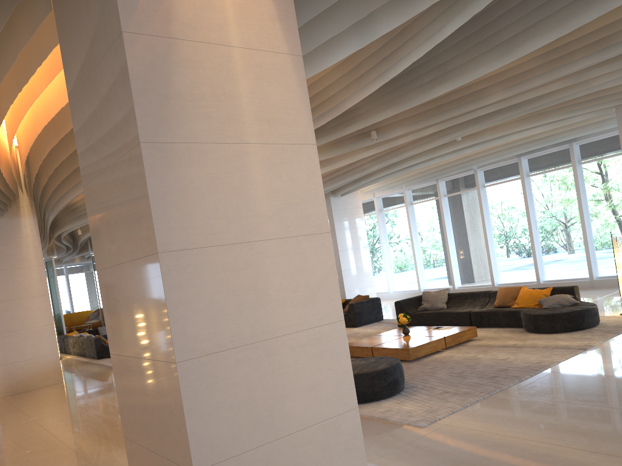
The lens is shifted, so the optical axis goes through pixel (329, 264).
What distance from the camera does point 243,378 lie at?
129 inches

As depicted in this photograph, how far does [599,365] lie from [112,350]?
17.0ft

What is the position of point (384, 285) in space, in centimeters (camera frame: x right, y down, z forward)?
(190, 75, 1875)

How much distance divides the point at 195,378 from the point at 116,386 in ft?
4.05

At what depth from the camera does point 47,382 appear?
11.1m

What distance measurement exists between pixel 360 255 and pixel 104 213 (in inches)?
525

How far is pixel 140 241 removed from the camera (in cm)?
320

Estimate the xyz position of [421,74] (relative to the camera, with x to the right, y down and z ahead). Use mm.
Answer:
(1147, -2362, 6699)

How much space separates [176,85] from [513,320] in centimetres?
754

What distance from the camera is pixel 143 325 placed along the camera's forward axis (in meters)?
3.34

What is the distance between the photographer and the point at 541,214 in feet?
45.6

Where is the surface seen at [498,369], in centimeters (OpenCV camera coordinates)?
(207, 130, 662)

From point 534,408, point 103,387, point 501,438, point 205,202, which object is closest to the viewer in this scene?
point 205,202

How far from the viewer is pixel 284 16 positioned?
3707 millimetres

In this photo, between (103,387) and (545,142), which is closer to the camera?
(103,387)

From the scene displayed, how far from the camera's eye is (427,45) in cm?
512

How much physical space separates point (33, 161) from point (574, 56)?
830 cm

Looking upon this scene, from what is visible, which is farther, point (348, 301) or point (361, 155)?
point (348, 301)

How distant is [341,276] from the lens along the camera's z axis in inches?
641

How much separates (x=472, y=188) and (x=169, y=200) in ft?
44.1

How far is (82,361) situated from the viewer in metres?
14.4

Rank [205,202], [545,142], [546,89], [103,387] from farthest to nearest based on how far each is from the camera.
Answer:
[545,142]
[103,387]
[546,89]
[205,202]

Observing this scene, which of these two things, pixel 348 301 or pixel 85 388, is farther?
pixel 348 301
